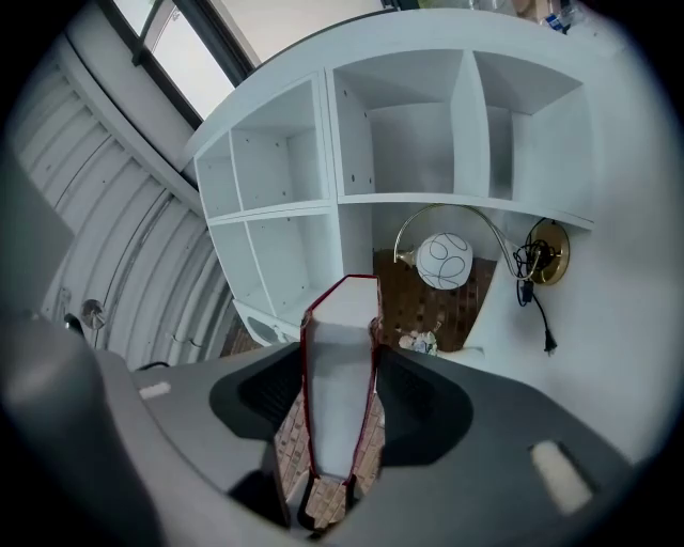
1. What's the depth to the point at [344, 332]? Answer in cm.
Around 8.7 cm
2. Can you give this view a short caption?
Gripper near white shelves and a lamp
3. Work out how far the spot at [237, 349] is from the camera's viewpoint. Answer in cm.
Around 117.7 cm
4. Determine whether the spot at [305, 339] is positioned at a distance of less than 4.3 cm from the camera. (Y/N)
N
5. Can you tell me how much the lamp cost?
I can't tell what the lamp cost just from looking at it.
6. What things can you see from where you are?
I can see a white shelving unit, a brass-coloured lamp with a round white shade, a black cord with a plug, a brick-patterned floor, a corrugated wall, a window and my gripper.
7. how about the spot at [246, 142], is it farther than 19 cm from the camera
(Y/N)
Y
